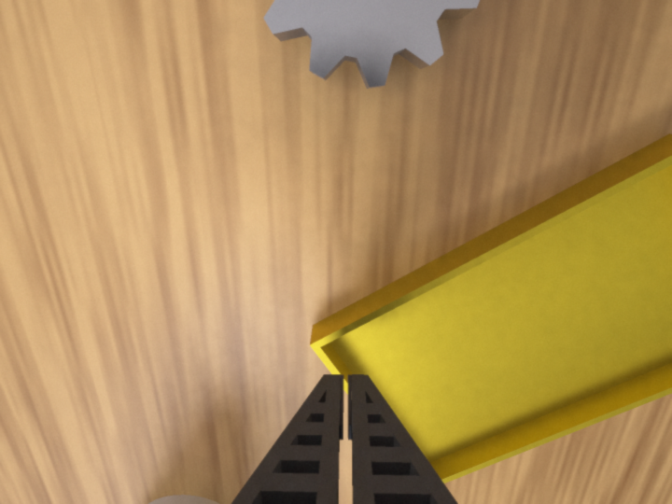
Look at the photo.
the tray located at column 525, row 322 lateral side vs the fingertips:
right
pixel column 539, row 24 target offset from the jaw tips:
4.4 cm right; 8.7 cm up; 1.9 cm forward
gripper-frame up/down to the tray:
1.0 cm up
alignment offset from the gripper's centerline to pixel column 355, row 0:
0.1 cm right; 9.0 cm up
pixel column 534, row 14 distance from fingertips:
10.1 cm
